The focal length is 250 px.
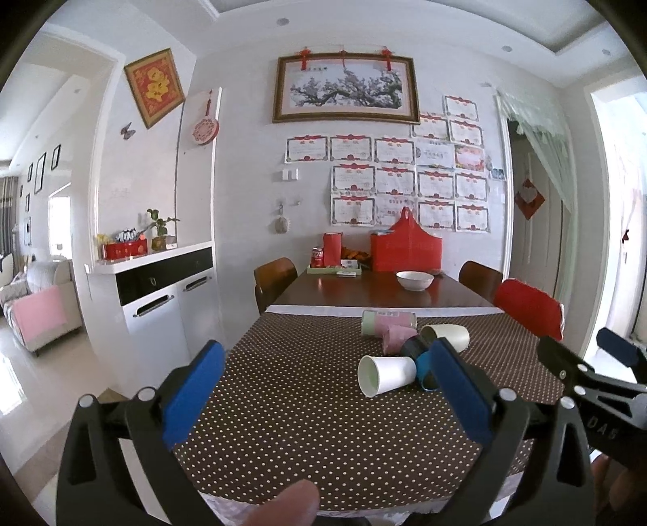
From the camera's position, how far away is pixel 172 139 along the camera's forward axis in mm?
1431

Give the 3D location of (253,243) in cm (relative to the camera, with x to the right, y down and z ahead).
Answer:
(-49.1, -18.7, 164.7)

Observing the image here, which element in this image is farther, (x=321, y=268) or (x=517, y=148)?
(x=517, y=148)

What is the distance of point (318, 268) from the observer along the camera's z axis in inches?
53.19

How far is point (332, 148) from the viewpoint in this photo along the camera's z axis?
1.47m

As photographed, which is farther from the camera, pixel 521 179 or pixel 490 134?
pixel 521 179

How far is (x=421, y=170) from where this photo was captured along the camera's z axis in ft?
4.73

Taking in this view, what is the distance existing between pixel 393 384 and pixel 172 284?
1274 millimetres

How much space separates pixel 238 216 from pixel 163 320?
0.86 metres

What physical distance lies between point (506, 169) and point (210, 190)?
7.064 ft

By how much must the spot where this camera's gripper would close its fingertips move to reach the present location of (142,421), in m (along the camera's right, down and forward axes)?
(-0.056, 0.012, -0.080)

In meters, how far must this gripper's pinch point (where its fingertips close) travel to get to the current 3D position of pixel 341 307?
0.70

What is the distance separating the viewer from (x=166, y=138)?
1.36 meters

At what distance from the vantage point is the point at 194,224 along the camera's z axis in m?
1.62

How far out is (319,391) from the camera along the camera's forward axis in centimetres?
40.8

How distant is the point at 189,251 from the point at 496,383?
5.175ft

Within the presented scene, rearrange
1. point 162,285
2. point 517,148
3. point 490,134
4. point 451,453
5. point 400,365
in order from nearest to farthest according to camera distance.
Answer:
point 451,453 → point 400,365 → point 162,285 → point 490,134 → point 517,148

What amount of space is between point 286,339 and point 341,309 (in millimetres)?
251

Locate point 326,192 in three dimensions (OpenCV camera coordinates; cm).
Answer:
(1.1, -49.6, 153.6)

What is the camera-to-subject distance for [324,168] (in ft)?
4.94

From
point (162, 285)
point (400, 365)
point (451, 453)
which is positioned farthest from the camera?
point (162, 285)

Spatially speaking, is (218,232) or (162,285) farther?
(218,232)

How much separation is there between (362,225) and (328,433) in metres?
1.37

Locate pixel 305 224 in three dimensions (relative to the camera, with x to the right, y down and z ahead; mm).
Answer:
(-125, -299, 1588)

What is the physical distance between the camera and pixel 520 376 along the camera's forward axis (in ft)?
1.23

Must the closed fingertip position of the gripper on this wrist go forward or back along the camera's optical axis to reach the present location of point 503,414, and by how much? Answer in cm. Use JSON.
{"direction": "back", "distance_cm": 7.6}

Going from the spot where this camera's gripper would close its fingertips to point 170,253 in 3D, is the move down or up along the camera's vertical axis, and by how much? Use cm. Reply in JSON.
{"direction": "up", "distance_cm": 12.6}
